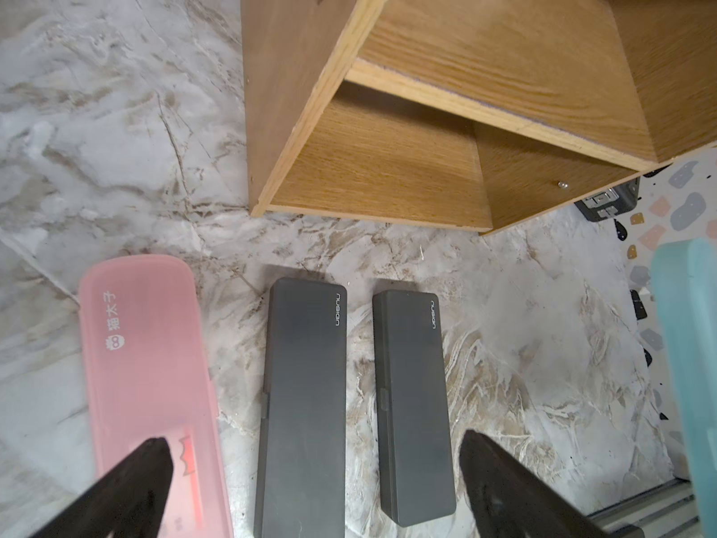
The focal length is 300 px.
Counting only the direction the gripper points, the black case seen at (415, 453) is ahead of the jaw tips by 11.5 centimeters.
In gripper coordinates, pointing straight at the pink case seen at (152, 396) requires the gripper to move down.
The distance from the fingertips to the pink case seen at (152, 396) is 16.0 centimeters.
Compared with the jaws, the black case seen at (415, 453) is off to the right.
